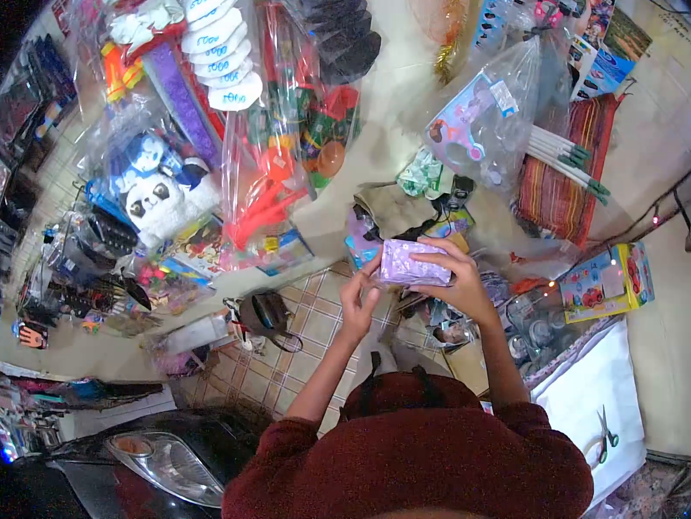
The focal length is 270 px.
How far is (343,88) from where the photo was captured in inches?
15.24

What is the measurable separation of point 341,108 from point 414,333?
1217 millimetres

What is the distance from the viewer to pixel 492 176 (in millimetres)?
464

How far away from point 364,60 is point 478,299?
42.0cm

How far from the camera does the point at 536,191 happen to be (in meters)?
0.404

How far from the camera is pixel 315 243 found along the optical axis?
4.269 ft

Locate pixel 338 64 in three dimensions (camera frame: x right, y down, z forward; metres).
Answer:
(-0.018, -0.301, 0.332)

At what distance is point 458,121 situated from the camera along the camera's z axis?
1.405ft

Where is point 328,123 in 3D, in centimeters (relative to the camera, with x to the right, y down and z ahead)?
(-3.5, -24.5, 43.4)

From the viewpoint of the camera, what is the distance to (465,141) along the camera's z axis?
44.6cm

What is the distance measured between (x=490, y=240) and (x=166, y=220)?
96.0 centimetres

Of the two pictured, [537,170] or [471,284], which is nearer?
[471,284]

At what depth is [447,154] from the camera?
19.96 inches

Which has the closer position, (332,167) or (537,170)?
(537,170)

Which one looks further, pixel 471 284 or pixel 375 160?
pixel 375 160

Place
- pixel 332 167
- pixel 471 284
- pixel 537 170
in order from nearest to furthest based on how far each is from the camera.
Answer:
1. pixel 471 284
2. pixel 537 170
3. pixel 332 167

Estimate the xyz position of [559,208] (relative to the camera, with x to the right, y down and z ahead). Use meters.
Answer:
(0.384, -0.093, 0.358)

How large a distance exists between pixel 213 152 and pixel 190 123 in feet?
0.240

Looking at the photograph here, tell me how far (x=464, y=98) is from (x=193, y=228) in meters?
0.739

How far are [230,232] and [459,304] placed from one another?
1.395 feet

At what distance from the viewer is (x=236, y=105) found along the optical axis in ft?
1.040

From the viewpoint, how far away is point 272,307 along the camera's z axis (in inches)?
54.99

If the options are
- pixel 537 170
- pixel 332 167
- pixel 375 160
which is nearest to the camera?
pixel 537 170
